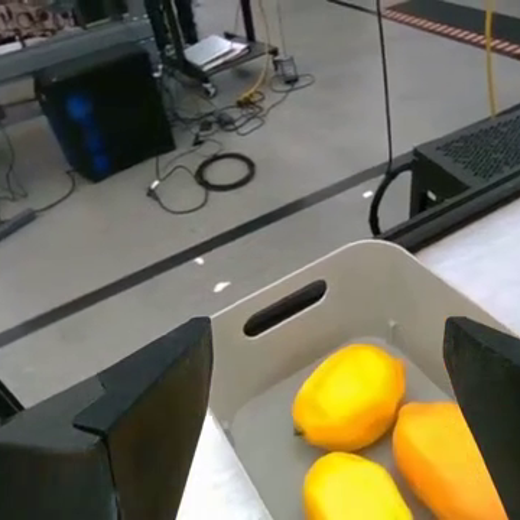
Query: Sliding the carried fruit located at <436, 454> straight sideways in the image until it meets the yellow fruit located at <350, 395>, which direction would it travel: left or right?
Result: Left.
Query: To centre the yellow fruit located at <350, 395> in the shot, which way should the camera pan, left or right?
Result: Right.
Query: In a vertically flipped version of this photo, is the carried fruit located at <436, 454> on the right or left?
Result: Right.
